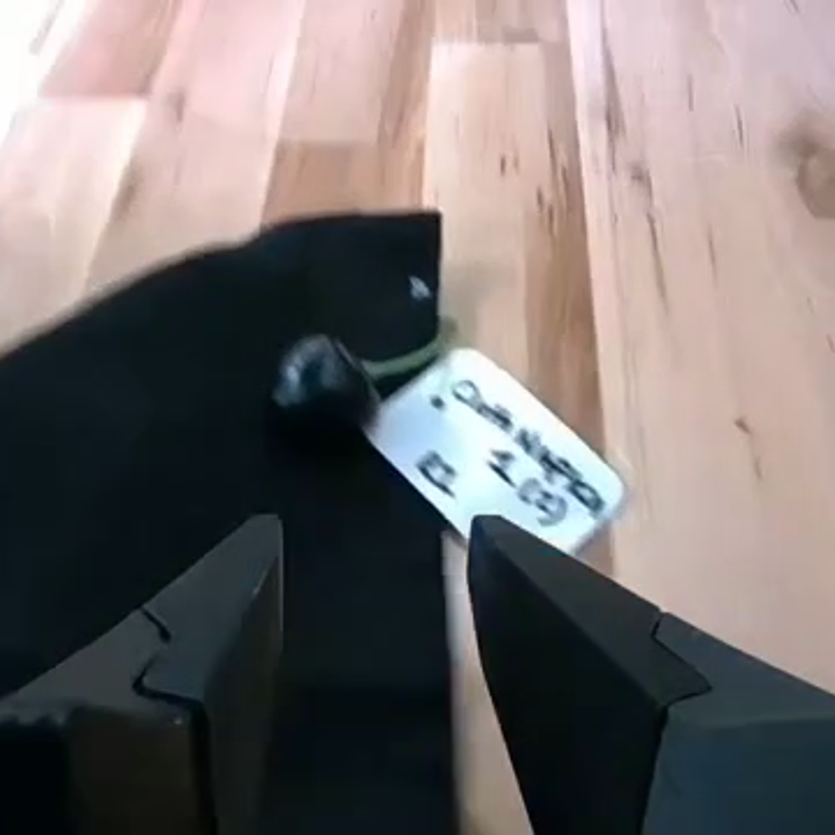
1. Measure the white tag for me, longest side. No need to be exact.
approx. 50 millimetres
2. From where this photo was taken, how far away is the white tag? No need to be exact.
approx. 167 millimetres
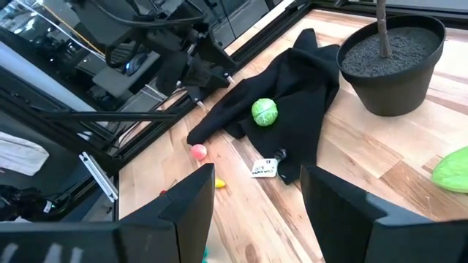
3. From where this photo was taken, how far away is the green ball at x=264, y=107? No need to be exact.
approx. 449 millimetres
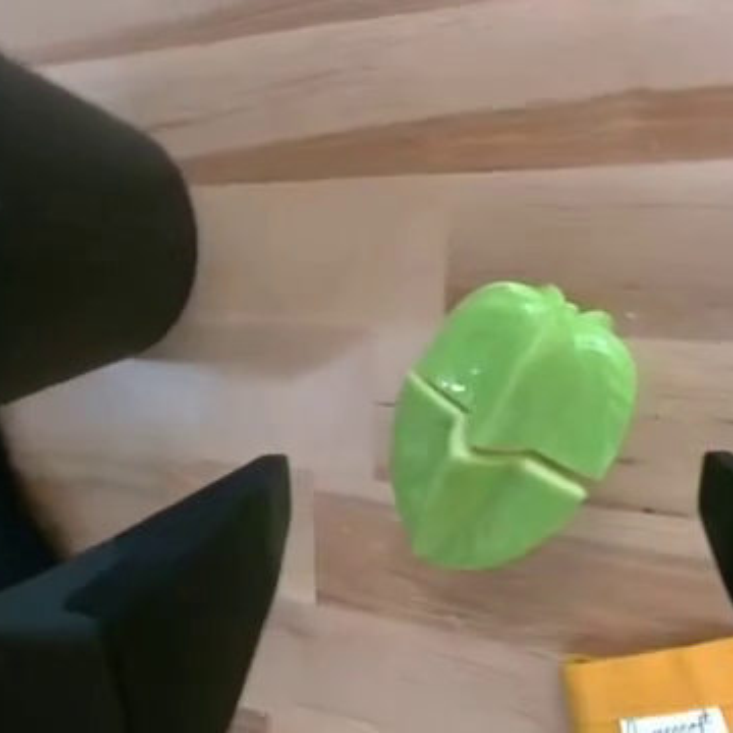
4. From where this photo was taken, how far away is the lime-green ridged fruit? No need to be exact.
approx. 145 millimetres
